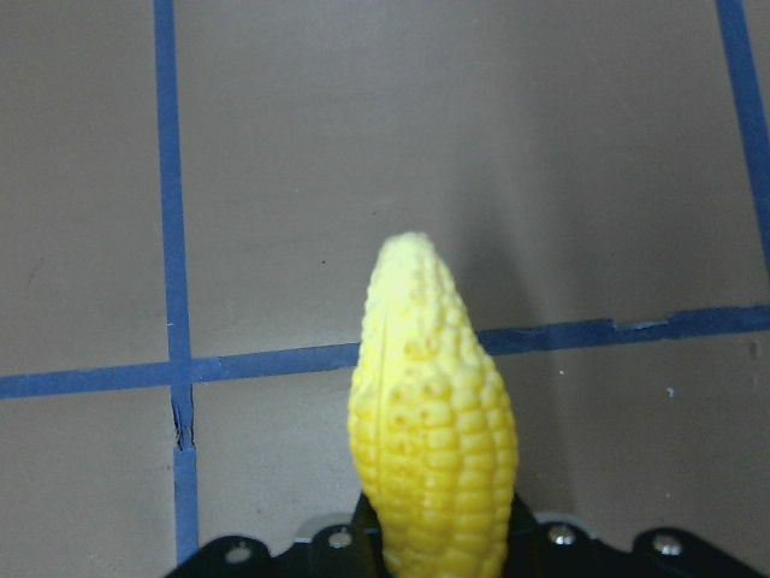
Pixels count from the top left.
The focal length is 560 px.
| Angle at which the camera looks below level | 78 deg |
